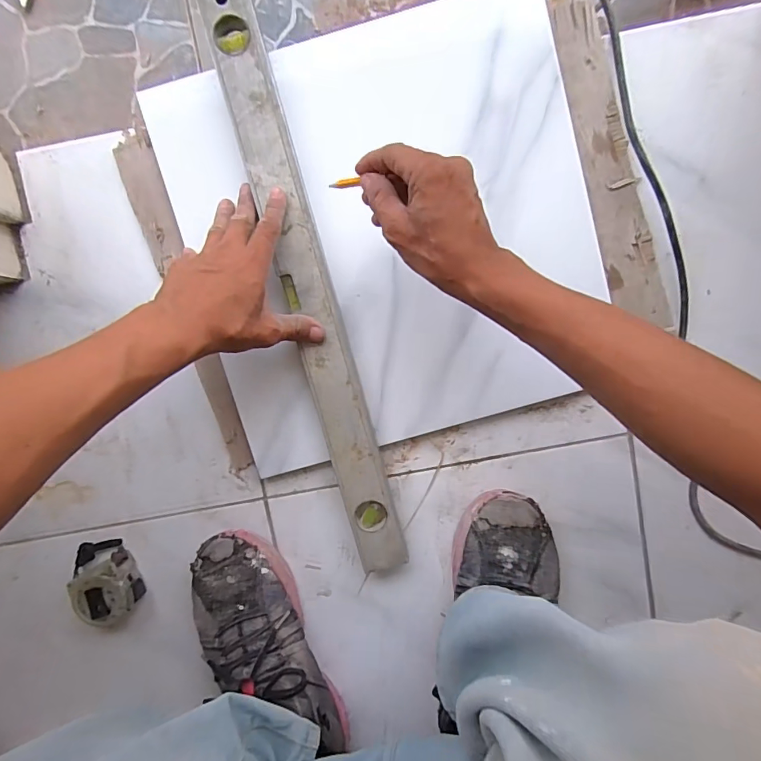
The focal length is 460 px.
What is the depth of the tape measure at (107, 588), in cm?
49.4
